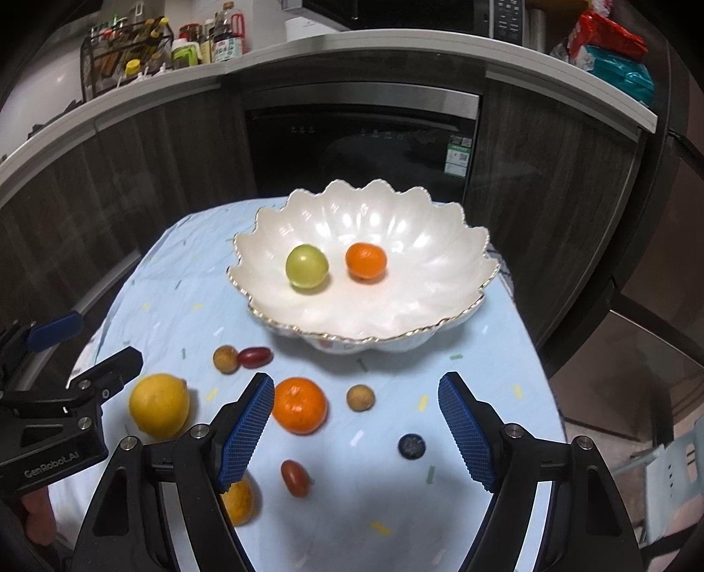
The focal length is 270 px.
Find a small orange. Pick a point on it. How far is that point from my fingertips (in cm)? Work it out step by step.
Where the fingertips would meet: at (358, 377), depth ≈ 12.9 cm
Small orange: at (366, 261), depth ≈ 29.0 cm
Forward = object depth − fingertip depth = 29.0 − 12.9 = 16.1 cm
Right of the fingertips ≈ 0.9 cm
Down from the fingertips ≈ -8.1 cm
Straight-line distance = √(forward² + right² + down²) = √(16.1² + 0.9² + (-8.1)²) = 18.0 cm
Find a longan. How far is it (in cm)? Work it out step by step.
Position in the image: (360, 397)
Edges: (346, 398), (375, 398)
Size in the image = 375 − 346 = 29 px
True size ≈ 2.3 cm
Depth = focal length × true size ÷ size in the image = 270 × 2.3 ÷ 29 = 21.4 cm
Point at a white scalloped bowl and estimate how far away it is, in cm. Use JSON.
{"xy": [396, 308], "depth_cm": 28.6}
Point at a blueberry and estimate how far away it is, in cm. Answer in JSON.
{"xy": [411, 445], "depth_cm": 18.3}
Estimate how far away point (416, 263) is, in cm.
33.7
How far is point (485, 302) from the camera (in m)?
0.291
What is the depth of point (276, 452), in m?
0.187
